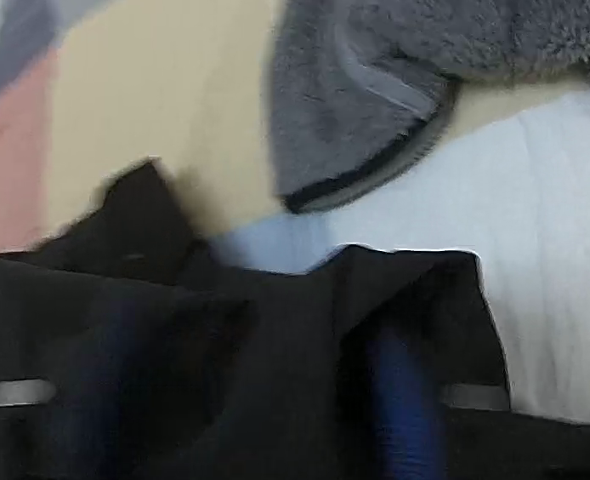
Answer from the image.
<question>in the picture how much farther away the surface at <37, 169> is than the surface at <533, 51>
(in centimetres) Answer in JSON.</question>
<answer>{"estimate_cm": 24.6}</answer>
<question>I want to know how far the surface at <150, 150> is from the camera. (in centimetres) Answer in JSON.</question>
<answer>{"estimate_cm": 34.9}</answer>
<question>Depth reading at the surface at <573, 161> (centimetres)? Answer in JSON.</question>
<answer>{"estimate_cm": 19.7}</answer>
<question>How far is the surface at <240, 192> from me, looking through this camera (centimetres)? Answer in JSON.</question>
<answer>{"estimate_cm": 29.6}</answer>
<question>Please estimate how far the surface at <37, 169> lies from the surface at <533, 51>. (in centimetres) Answer in JSON.</question>
<answer>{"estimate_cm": 41.3}</answer>
<question>i need the depth for the surface at <400, 18>
(in centimetres) Answer in JSON.</question>
<answer>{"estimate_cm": 21.0}</answer>
<question>Camera-to-surface at <127, 226> range (centimetres)? Answer in JSON.</question>
<answer>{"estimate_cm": 27.9}</answer>
